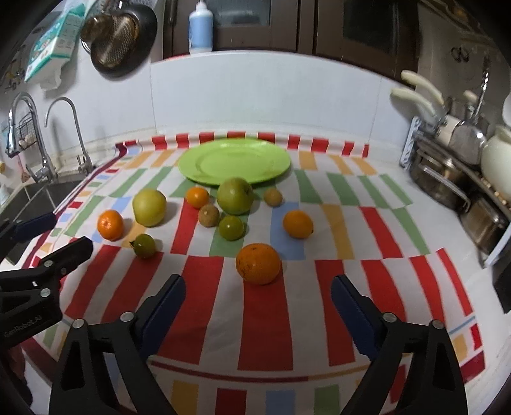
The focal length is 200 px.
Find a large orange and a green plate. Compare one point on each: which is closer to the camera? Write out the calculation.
Large orange: at (258, 263), depth ~ 16.9 cm
Green plate: at (235, 163), depth ~ 37.5 cm
Compare the depths: 16.9 < 37.5
Answer: large orange
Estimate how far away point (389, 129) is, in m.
0.421
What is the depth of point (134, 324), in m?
0.060
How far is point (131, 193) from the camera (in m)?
0.299
